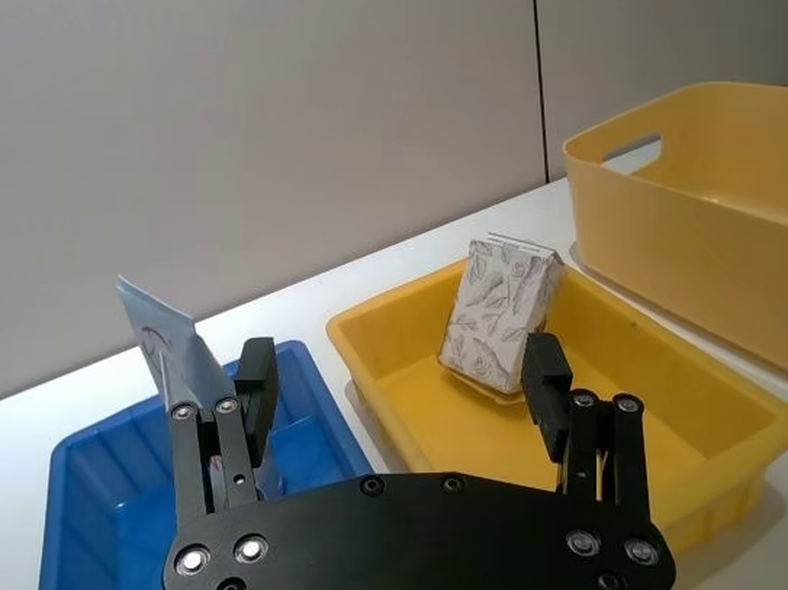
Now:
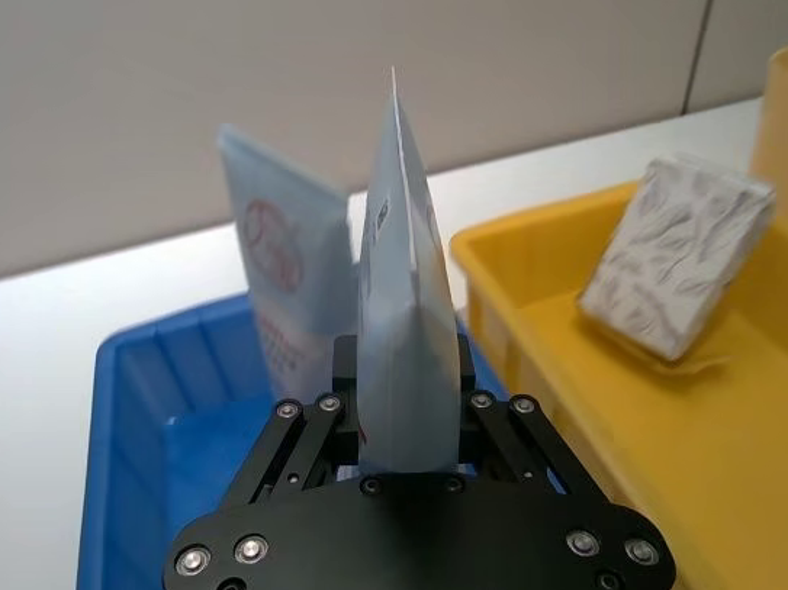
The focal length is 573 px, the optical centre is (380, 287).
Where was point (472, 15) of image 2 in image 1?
[347, 132]
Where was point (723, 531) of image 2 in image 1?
hidden
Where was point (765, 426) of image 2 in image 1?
hidden
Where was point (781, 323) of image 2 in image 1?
[598, 352]
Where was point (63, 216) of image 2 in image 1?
[24, 344]
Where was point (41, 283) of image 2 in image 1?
[10, 403]
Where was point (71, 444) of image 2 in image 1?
[39, 536]
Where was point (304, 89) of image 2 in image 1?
[215, 212]
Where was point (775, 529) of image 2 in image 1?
hidden
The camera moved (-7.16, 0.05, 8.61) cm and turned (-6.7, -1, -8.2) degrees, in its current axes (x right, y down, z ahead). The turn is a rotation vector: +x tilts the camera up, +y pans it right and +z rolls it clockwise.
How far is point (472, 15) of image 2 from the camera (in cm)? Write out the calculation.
In image 1: (347, 132)
Lens distortion: small
With the camera's turn undone = (347, 132) rotated by (6.7, 1, 8.2) degrees = (384, 55)
Disparity in x = 384 - 472 = -88 px
Pixels from centre = 384 - 380 = 4 px
Depth = (focal length * move right - pixels from centre * move ahead) / disparity = (573 * (-7.16) - 4 * 8.61) / (-88) = (-4102.68 - 34.44) / (-88) = -4137.12 / (-88) = 47.0 cm
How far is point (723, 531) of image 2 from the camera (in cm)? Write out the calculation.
In image 1: hidden, so can't triangulate
Depth by eye ~ 26.4 cm
